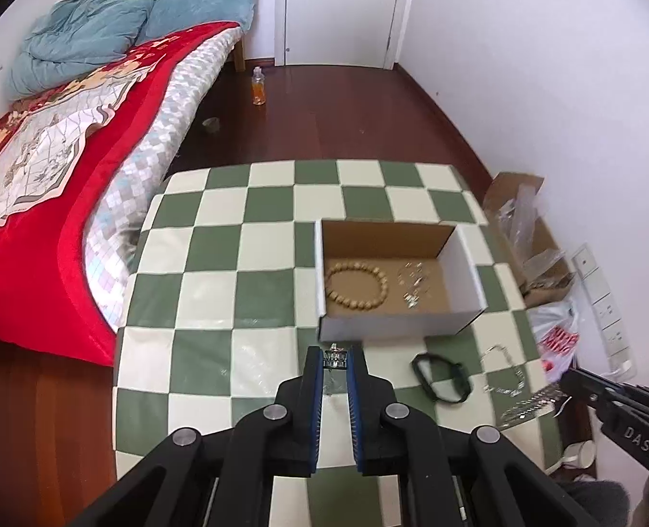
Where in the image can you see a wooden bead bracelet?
[356,284]

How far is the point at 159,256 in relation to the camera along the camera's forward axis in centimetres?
38.3

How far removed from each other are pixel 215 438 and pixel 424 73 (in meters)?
2.175

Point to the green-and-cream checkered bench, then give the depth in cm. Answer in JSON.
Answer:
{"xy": [215, 264], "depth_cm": 38.2}

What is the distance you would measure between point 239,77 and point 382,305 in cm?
214.7

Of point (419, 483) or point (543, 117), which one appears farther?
point (543, 117)

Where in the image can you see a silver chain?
(412,283)

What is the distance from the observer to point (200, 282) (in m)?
0.365

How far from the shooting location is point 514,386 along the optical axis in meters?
0.307

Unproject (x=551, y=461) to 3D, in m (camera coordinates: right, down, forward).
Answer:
(0.310, 0.267, 0.241)

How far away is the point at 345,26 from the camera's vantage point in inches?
67.33

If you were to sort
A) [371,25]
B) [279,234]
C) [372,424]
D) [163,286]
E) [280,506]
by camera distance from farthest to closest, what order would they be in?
[371,25]
[279,234]
[163,286]
[280,506]
[372,424]

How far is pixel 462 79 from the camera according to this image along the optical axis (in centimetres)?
122.9

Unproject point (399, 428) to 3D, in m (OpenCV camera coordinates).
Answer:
(0.019, 0.042, 0.064)

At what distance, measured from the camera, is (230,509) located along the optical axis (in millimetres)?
38

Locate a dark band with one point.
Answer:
(441, 377)

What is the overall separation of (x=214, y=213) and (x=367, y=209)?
0.788 feet

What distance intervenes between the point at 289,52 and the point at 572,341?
247.2cm

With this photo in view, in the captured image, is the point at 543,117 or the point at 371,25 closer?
the point at 543,117

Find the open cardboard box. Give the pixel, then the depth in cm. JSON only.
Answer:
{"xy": [393, 326], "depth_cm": 30.6}

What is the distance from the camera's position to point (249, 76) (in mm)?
1807

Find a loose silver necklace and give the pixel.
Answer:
(506, 374)

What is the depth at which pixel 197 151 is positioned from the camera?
1246 mm
